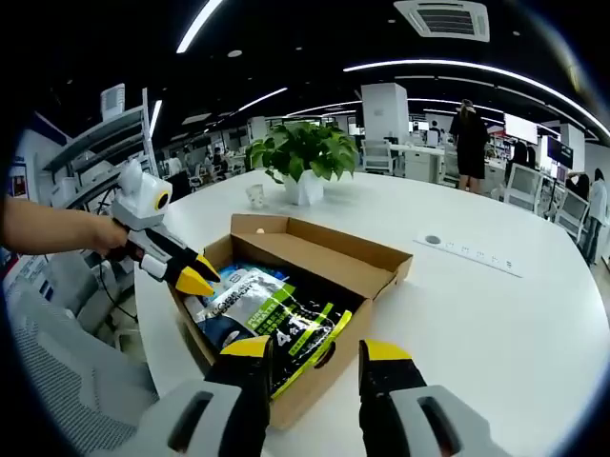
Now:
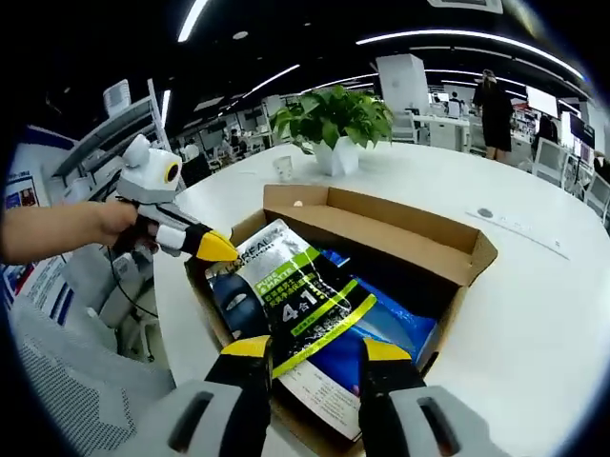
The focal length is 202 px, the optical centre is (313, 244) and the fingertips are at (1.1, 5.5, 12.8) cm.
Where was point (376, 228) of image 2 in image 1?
[322, 254]
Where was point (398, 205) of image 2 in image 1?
[343, 234]
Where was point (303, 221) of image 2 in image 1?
[260, 247]
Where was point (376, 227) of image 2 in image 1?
[323, 253]
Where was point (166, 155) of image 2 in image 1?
[158, 184]
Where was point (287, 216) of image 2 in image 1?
[248, 242]
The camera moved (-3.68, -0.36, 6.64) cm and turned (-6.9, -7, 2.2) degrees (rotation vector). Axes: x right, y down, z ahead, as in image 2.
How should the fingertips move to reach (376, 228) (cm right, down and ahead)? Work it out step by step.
In image 1: (322, 254)
Lens distortion: too large to triangulate
Depth: about 28.7 cm
Right of the camera: about 9.4 cm
Down from the camera: about -2.4 cm
From the fingertips = (right, down, depth) - fingertips = (9.4, -2.4, 28.7) - (1.1, 5.5, 12.8) = (8.3, -7.9, 15.9) cm
Is that point where the fingertips would close? no
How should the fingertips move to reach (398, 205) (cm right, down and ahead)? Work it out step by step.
In image 1: (343, 234)
Lens distortion: too large to triangulate
Depth: about 30.3 cm
Right of the camera: about 13.9 cm
Down from the camera: about -6.5 cm
From the fingertips = (right, down, depth) - fingertips = (13.9, -6.5, 30.3) - (1.1, 5.5, 12.8) = (12.8, -12.0, 17.5) cm
Is that point where the fingertips would close? no
